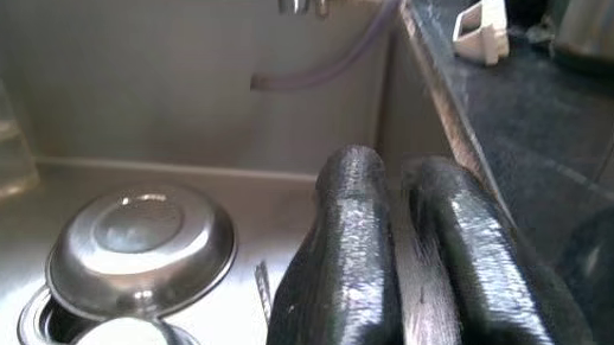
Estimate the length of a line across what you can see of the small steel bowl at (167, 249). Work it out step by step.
Physical span ≈ 17.6 cm
Edge pixels: (50, 255), (233, 246)
Span in pixels = √((233 − 50)² + (255 − 246)²) = 183 px
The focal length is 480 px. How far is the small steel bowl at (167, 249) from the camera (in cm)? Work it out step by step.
Distance from the camera = focal length × physical span / span in pixels = 480 × 17.6 / 183 = 46.2 cm
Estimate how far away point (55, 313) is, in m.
0.42
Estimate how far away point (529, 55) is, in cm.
32.0
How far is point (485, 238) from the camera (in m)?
0.07
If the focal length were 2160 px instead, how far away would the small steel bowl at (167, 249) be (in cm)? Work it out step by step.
Distance from the camera = focal length × physical span / span in pixels = 2160 × 17.6 / 183 = 207.7 cm
